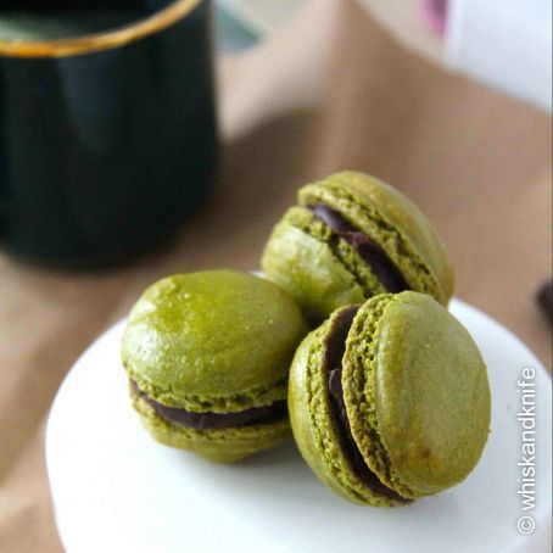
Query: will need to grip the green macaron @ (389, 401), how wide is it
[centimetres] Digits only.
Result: 4.4
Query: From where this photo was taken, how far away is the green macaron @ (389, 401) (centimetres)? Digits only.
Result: 27.7
